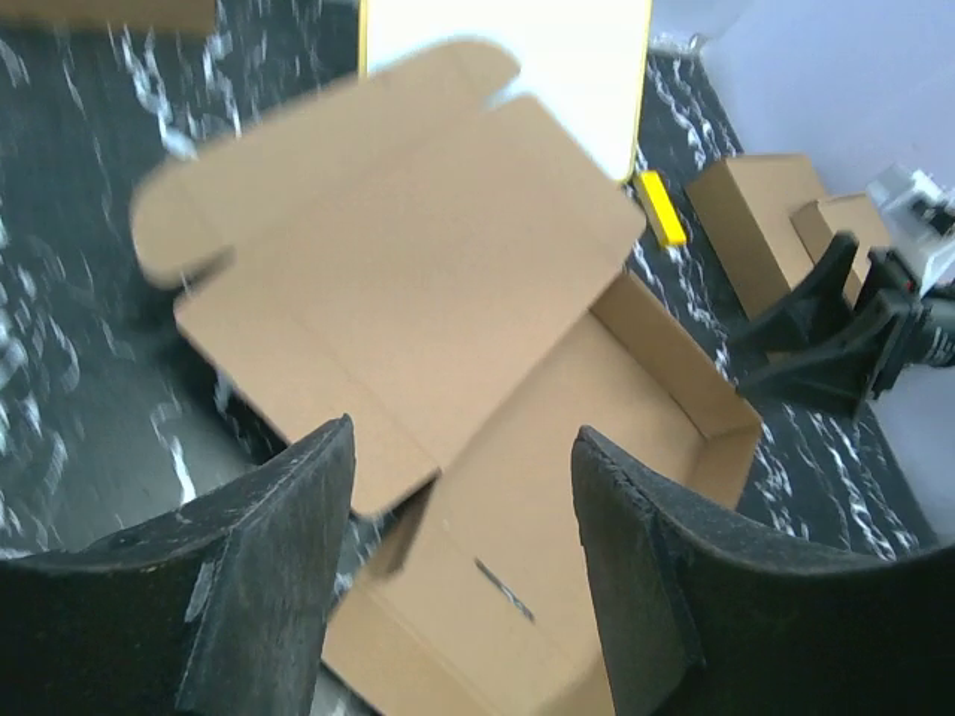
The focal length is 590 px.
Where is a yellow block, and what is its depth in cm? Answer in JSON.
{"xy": [648, 182], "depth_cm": 63.9}
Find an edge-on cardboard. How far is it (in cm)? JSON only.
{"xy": [821, 220], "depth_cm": 63.2}
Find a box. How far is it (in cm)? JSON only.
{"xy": [409, 242], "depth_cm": 40.8}
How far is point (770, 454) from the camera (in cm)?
59.5
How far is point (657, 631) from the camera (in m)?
0.080
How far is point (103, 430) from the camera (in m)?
0.332
